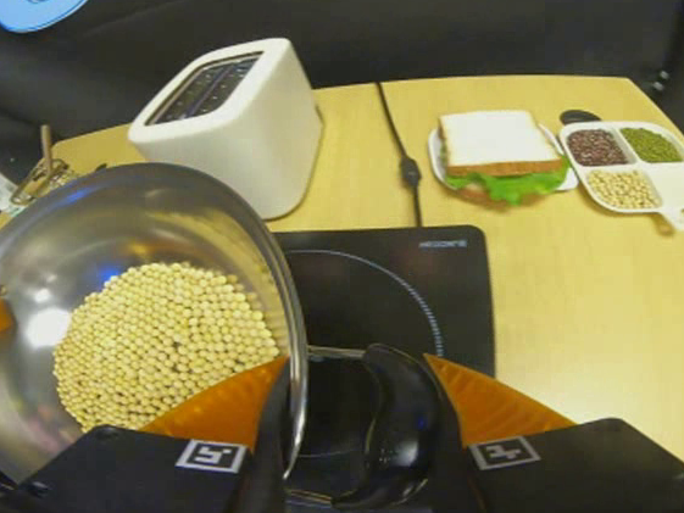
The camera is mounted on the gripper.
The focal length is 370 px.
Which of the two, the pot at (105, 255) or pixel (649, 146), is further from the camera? I think pixel (649, 146).
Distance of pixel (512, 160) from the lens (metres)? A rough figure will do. 0.29 m or so.
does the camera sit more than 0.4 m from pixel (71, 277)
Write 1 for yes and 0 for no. 0
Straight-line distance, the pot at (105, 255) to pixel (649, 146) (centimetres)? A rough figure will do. Just about 55 cm.
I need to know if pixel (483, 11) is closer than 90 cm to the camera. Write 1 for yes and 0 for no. 1
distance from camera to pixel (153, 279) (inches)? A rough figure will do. Approximately 9 in.
